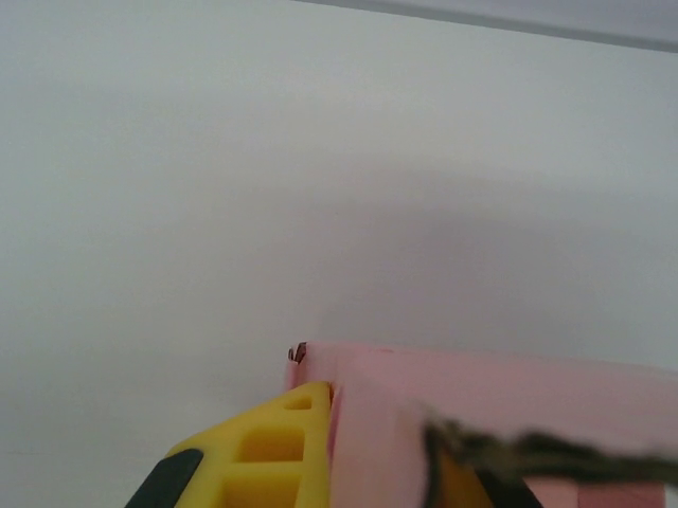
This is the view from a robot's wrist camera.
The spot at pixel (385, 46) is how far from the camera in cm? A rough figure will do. Roughly 36 centimetres
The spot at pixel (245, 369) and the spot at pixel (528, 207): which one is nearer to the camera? The spot at pixel (245, 369)
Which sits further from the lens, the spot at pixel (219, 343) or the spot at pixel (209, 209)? The spot at pixel (209, 209)
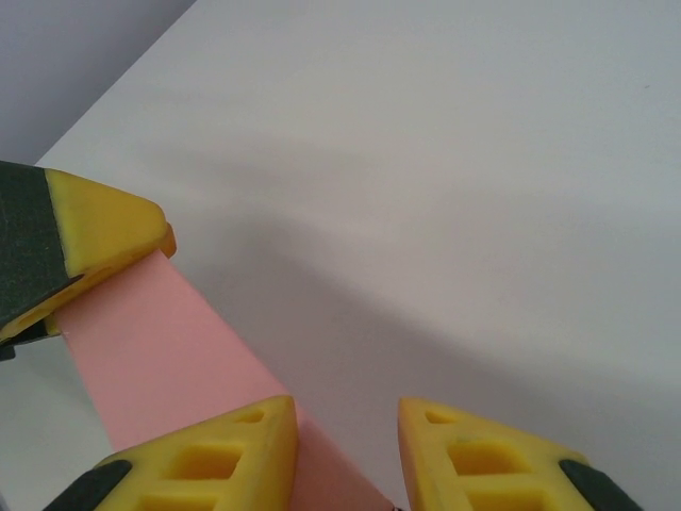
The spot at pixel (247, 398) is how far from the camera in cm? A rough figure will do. Roughly 11 centimetres
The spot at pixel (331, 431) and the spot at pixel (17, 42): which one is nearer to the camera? The spot at pixel (331, 431)
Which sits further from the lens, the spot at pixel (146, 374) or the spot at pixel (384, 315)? The spot at pixel (384, 315)
